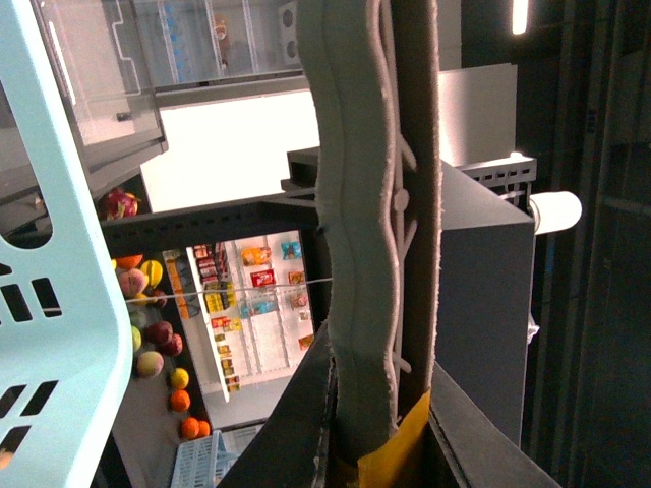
Weighing pixel (x=410, y=245) against the light teal basket at (x=60, y=304) for camera distance, the nearer is pixel (x=410, y=245).
The z-distance from the camera to pixel (x=110, y=363) is 22.1 centimetres.
The actual distance between the light teal basket at (x=60, y=304) and pixel (x=74, y=186) is close to 7.0 centimetres.
The 3D distance between pixel (x=419, y=402) and pixel (x=110, y=363) comes to 20.5 centimetres.
Between pixel (x=95, y=315) and pixel (x=446, y=413), the distance is 21.9 centimetres.
The photo places pixel (x=446, y=413) at a depth of 6.9 centimetres.
The z-distance from the camera to pixel (x=74, y=186) is 20.4 centimetres.
From where the picture was taken, pixel (x=95, y=315) is about 22.8 centimetres away.
